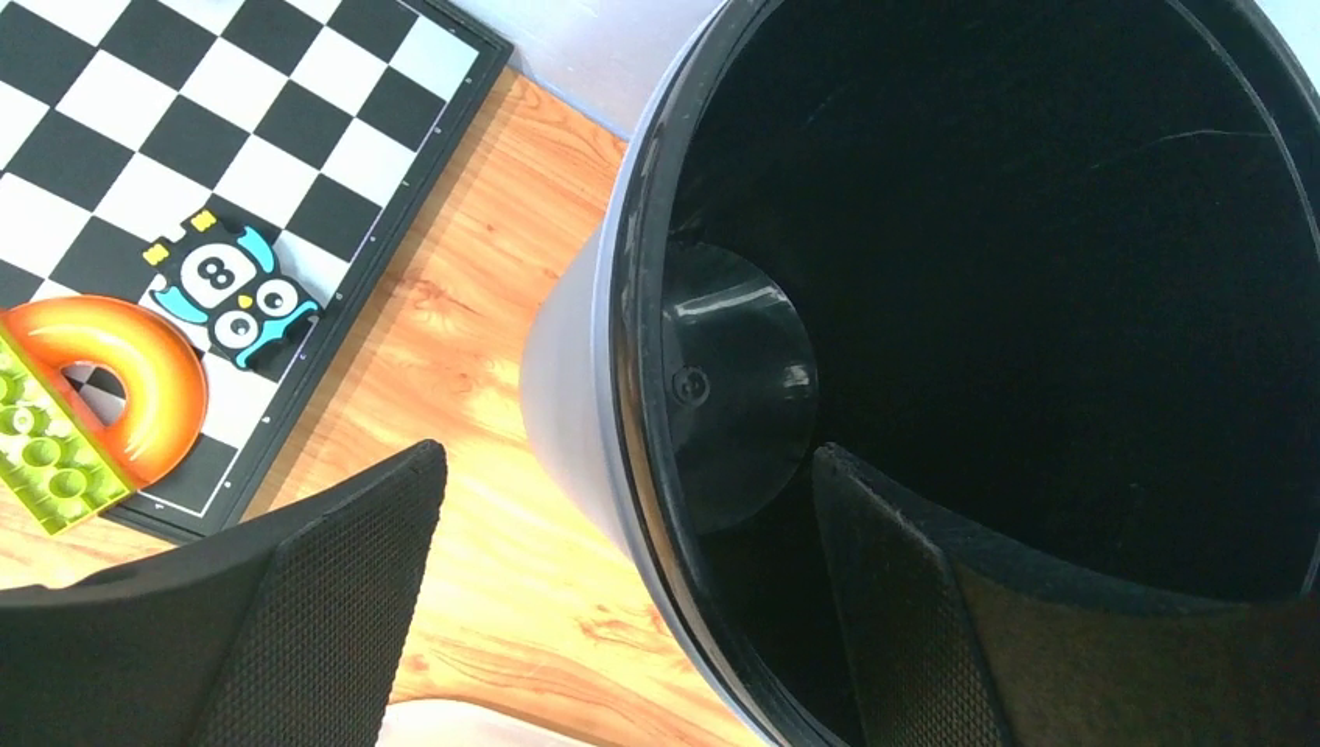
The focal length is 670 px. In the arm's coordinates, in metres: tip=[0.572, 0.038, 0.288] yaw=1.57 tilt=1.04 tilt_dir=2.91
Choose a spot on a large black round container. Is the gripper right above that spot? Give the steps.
Large black round container: at (1006, 178)
Going straight down, the gripper lands at: (627, 457)
Gap right in the picture ≈ 0.163 m
Gap up in the picture ≈ 0.104 m
Picture right, in the arm's axes = (cos(yaw), sin(yaw)) = (cos(1.57), sin(1.57)) = (0.001, 1.000)
Picture up, in the arm's axes = (-sin(yaw), cos(yaw)) = (-1.000, 0.001)
Move = gap right · picture right + gap up · picture up = 0.163 · (0.001, 1.000) + 0.104 · (-1.000, 0.001) = (-0.104, 0.163) m
Goal = tip + move = (0.572, 0.038) + (-0.104, 0.163) = (0.468, 0.201) m
Distance to move = √((-0.104)² + 0.163²) = 0.193 m
Lined up (within 0.02 m)? 0.193 ≥ 0.02, so no
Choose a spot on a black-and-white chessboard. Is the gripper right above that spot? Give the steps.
Black-and-white chessboard: at (273, 109)
Going straight down, the gripper lands at: (627, 457)
Gap right in the picture ≈ -0.114 m
Gap up in the picture ≈ 0.176 m
Picture right, in the arm's axes = (cos(yaw), sin(yaw)) = (cos(1.57), sin(1.57)) = (0.001, 1.000)
Picture up, in the arm's axes = (-sin(yaw), cos(yaw)) = (-1.000, 0.001)
Move = gap right · picture right + gap up · picture up = -0.114 · (0.001, 1.000) + 0.176 · (-1.000, 0.001) = (-0.176, -0.114) m
Goal = tip + move = (0.572, 0.038) + (-0.176, -0.114) = (0.396, -0.076) m
Distance to move = √((-0.176)² + (-0.114)²) = 0.210 m
Lined up (within 0.02 m)? 0.210 ≥ 0.02, so no
